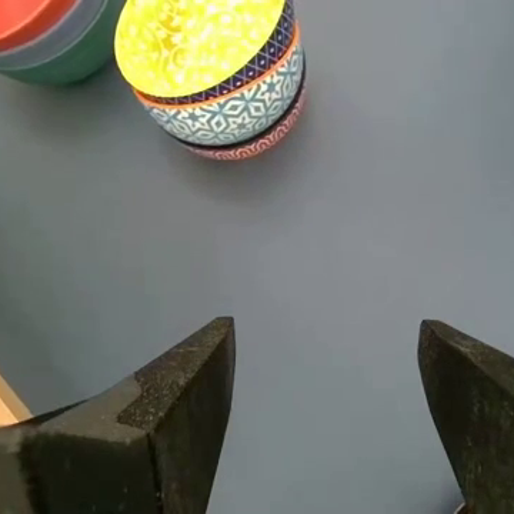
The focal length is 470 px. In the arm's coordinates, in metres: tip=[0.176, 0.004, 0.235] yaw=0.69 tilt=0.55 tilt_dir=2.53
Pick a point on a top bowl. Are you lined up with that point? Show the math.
Top bowl: pixel (187, 40)
Going straight down, the gripper lands at: (354, 340)
Offset right in the image ~ -0.095 m
Offset up in the image ~ 0.179 m
Image right, in the arm's axes = (cos(yaw), sin(yaw)) = (cos(0.69), sin(0.69)) = (0.771, 0.637)
Image up, in the arm's axes = (-sin(yaw), cos(yaw)) = (-0.637, 0.771)
Move = offset right * image right + offset up * image up = -0.095 * (0.771, 0.637) + 0.179 * (-0.637, 0.771) = (-0.187, 0.077) m
New position = tip + move = (0.176, 0.004) + (-0.187, 0.077) = (-0.011, 0.081) m
Distance to move = sqrt((-0.187)**2 + 0.077**2) = 0.202 m
Lined up (within 0.02 m)? 0.202 >= 0.02, so no
